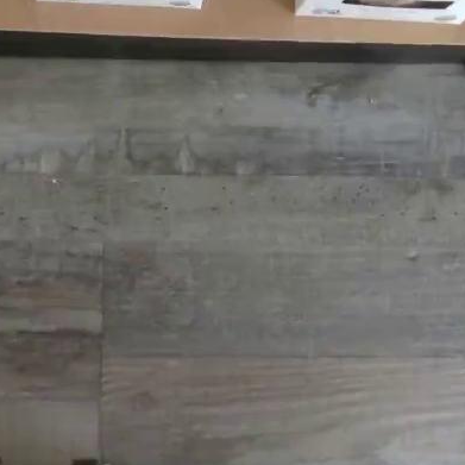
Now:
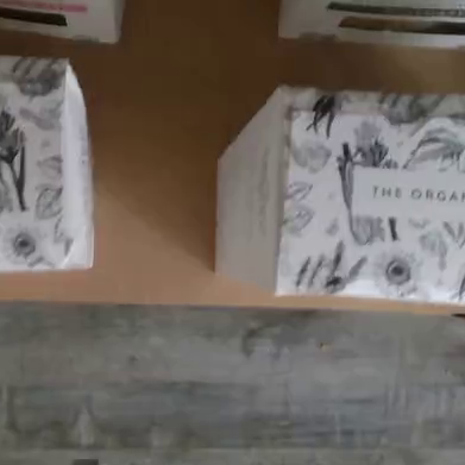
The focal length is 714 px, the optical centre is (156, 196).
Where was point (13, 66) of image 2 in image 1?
out of view
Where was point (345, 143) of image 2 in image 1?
out of view
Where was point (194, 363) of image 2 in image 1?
[269, 113]
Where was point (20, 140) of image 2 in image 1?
out of view
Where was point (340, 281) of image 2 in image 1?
out of view
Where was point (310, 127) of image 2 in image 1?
out of view
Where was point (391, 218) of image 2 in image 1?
out of view
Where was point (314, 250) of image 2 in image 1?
out of view
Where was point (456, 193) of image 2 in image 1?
out of view
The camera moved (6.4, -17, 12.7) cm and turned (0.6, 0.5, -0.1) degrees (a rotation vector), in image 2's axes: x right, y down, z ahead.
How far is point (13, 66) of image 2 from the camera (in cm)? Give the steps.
In image 1: out of view, so can't triangulate
Depth ≈ 21.8 cm
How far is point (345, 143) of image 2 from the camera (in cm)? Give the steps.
In image 1: out of view, so can't triangulate
Depth ≈ 21.6 cm
